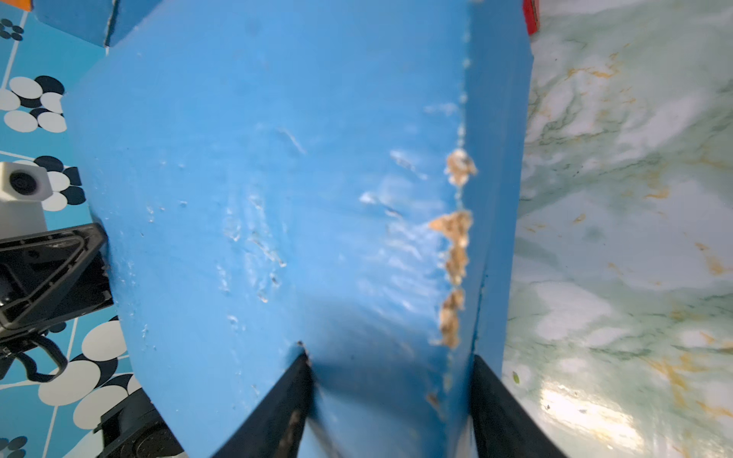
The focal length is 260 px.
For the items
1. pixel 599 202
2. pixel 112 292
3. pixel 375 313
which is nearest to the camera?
pixel 375 313

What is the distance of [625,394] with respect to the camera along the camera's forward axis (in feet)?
0.490

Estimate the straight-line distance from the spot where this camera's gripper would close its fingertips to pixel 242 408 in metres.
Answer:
0.068

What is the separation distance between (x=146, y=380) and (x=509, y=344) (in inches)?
13.00

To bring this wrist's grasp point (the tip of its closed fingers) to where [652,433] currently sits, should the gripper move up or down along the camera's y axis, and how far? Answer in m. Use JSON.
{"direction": "down", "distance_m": 0.058}

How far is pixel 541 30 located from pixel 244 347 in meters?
0.264

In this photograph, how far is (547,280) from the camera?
176 millimetres

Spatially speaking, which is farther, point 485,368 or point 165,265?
point 165,265

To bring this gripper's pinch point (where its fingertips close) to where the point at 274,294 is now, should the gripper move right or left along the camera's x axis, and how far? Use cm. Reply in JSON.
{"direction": "left", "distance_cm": 3.6}

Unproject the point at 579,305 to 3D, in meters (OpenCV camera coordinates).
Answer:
(0.128, 0.049, 0.165)

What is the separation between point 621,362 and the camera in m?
0.151

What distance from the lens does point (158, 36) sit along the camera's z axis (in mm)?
94

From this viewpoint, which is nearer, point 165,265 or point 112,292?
point 165,265

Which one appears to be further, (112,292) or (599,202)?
(112,292)

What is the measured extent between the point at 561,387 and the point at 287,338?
0.181 m

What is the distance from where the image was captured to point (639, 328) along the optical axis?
148 mm

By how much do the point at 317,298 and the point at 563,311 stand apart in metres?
0.172

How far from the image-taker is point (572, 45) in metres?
0.177

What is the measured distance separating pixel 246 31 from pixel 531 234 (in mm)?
193

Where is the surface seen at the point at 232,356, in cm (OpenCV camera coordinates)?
(-6.5, 5.4, 11.1)

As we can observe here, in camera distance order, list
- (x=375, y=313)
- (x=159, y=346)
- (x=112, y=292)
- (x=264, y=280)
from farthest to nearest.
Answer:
(x=112, y=292) > (x=159, y=346) > (x=264, y=280) > (x=375, y=313)

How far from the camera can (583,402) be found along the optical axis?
16.0cm

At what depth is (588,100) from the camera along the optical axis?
6.67 inches

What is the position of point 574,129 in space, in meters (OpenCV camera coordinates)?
(0.131, -0.060, 0.173)

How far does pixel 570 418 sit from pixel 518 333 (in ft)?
0.172

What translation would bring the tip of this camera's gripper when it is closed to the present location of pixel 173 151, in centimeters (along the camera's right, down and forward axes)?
(-8.6, -7.9, 1.0)

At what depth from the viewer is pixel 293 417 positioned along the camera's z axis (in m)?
0.077
